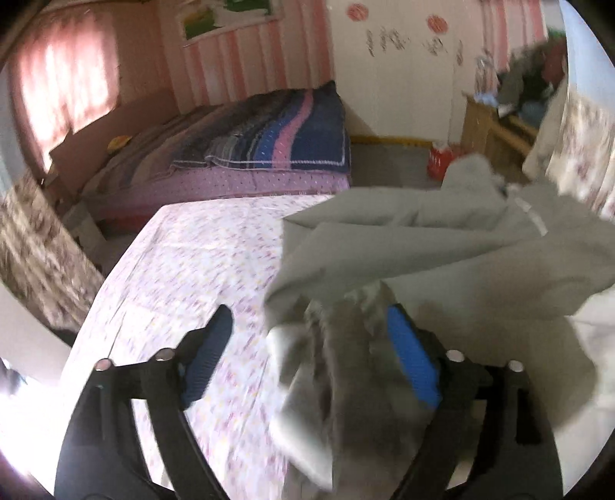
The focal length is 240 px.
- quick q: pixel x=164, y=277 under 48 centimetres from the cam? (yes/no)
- yes
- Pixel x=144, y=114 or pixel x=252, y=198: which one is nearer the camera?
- pixel x=252, y=198
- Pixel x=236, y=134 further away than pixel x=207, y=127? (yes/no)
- no
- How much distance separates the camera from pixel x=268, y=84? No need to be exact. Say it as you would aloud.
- two hundred forty-two centimetres
